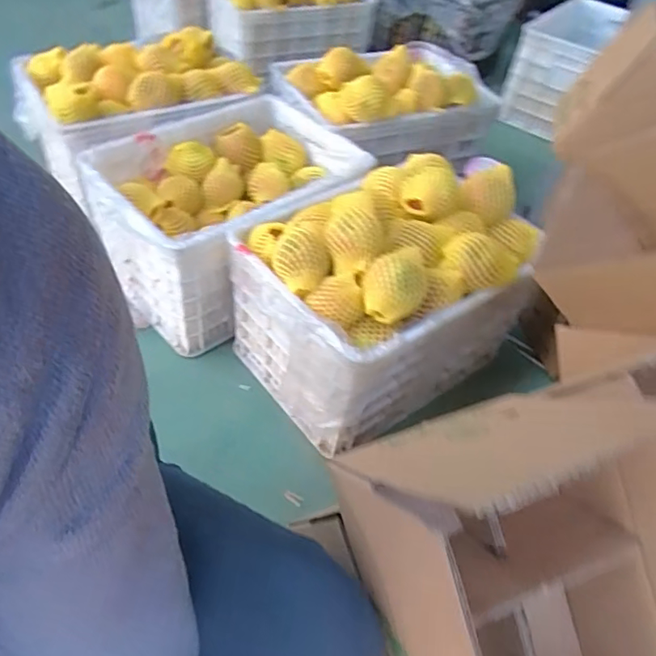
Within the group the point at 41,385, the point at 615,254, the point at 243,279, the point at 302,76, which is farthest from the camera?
the point at 302,76

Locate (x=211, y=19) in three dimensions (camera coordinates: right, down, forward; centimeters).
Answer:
(-36.6, -95.9, 167.7)

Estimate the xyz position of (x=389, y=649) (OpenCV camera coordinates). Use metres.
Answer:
(0.047, 0.248, 0.401)

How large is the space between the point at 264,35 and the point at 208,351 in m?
1.10

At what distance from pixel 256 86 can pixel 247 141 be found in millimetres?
191

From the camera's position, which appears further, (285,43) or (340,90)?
(285,43)

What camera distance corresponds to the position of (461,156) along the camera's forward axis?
1.44 m

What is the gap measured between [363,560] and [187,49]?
122.7cm

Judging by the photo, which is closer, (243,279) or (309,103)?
(243,279)

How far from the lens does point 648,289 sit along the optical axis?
0.54 m

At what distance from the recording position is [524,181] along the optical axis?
152.5cm

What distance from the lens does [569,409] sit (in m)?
0.40

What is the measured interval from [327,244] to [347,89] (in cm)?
57.5

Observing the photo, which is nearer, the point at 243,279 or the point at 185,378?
the point at 243,279

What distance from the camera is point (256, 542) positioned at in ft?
1.25

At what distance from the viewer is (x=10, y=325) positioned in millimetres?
146

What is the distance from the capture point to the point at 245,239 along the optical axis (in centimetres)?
85.9

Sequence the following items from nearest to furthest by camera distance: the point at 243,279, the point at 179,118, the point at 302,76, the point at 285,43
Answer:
the point at 243,279 < the point at 179,118 < the point at 302,76 < the point at 285,43

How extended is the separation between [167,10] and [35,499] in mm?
2018

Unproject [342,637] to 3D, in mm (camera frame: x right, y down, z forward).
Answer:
(9, 206, 343)

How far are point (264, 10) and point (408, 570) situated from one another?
1.69 metres

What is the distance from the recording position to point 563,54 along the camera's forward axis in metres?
1.81

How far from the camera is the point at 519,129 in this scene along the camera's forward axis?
1.94m
